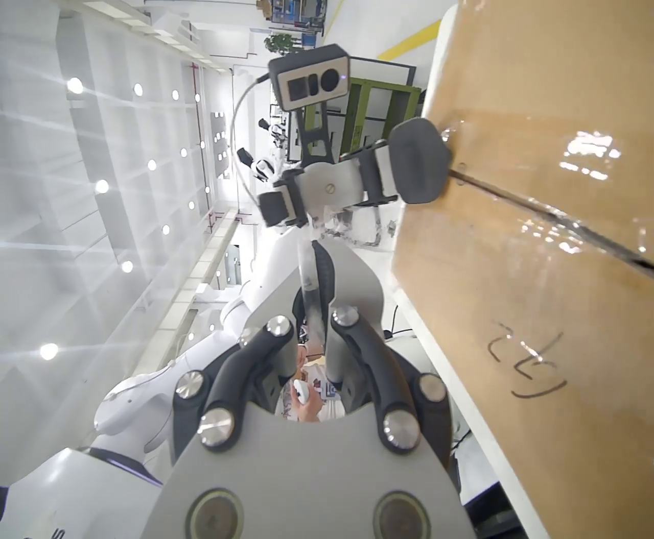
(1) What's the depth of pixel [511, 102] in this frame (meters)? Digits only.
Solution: 0.111
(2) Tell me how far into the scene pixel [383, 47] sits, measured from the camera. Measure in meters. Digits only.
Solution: 2.011
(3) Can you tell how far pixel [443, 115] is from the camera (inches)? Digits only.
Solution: 6.7
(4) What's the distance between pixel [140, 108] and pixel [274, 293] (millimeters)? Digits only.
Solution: 6533
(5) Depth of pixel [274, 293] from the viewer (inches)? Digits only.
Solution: 4.0
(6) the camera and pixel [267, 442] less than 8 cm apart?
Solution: yes
